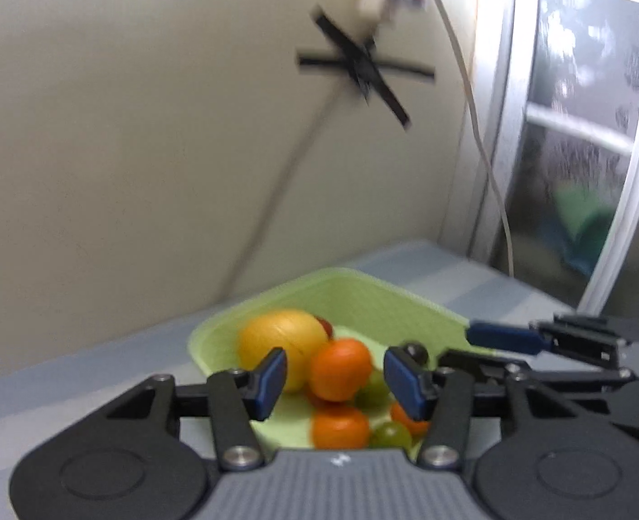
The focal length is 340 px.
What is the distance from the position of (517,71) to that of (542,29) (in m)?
0.100

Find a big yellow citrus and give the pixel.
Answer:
(280, 343)

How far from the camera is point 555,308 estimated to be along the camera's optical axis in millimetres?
359

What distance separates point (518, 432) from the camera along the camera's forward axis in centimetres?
5.7

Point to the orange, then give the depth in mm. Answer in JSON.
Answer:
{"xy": [341, 368], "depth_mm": 183}

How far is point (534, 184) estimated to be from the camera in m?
0.486

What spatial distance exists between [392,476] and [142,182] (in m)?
0.291

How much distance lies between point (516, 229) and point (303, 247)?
401 millimetres

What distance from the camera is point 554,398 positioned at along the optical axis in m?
0.070

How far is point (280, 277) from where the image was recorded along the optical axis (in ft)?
1.336

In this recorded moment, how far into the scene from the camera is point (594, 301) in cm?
38.9

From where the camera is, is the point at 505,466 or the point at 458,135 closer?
the point at 505,466

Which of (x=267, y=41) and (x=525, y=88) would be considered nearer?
(x=267, y=41)

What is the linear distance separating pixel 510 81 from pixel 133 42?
550 mm

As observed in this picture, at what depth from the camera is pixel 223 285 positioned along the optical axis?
14.15 inches

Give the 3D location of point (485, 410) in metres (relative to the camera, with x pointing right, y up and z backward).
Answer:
(0.049, -0.045, -0.085)

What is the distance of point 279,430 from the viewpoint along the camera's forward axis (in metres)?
0.214

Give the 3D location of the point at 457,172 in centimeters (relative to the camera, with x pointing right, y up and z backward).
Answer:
(24.2, 15.8, -54.8)

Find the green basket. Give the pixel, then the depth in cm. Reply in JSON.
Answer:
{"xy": [428, 311], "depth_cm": 26.7}

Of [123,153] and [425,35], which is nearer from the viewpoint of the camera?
[123,153]
